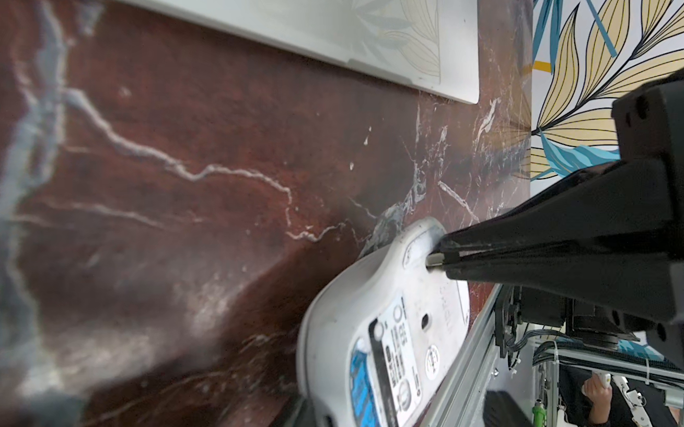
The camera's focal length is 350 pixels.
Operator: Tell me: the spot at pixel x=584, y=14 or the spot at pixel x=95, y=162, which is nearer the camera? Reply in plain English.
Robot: Out of the spot at pixel x=584, y=14 and the spot at pixel x=95, y=162, closest to the camera is the spot at pixel x=95, y=162.
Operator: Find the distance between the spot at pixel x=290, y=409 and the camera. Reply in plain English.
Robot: The distance from the camera to the spot at pixel x=290, y=409 comes out to 8.8 cm.
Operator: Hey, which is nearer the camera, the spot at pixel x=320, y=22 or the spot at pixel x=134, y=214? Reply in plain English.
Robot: Looking at the spot at pixel x=320, y=22 and the spot at pixel x=134, y=214, what sits nearer the lens is the spot at pixel x=134, y=214.
